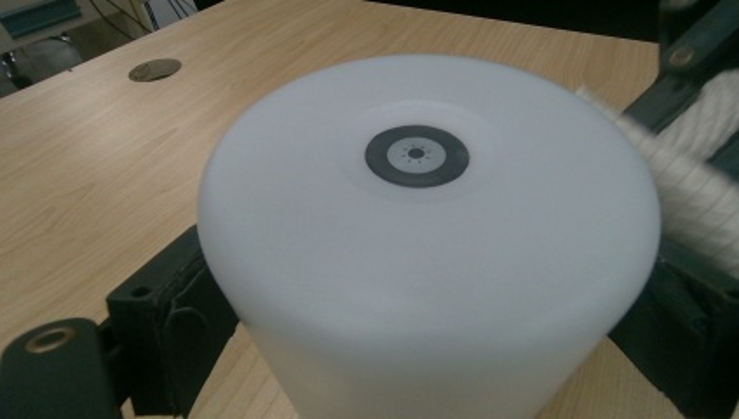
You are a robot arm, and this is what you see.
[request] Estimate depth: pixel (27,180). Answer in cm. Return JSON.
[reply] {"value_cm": 26.0}
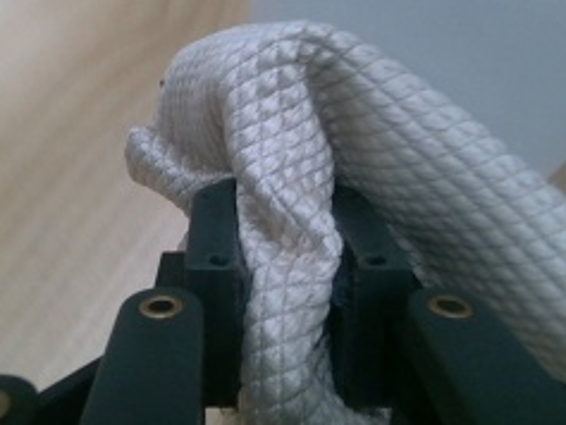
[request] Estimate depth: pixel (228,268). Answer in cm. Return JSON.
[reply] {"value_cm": 7.6}
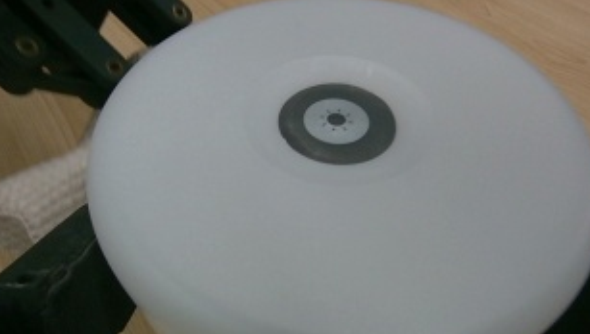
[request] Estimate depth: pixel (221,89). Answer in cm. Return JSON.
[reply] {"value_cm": 6.9}
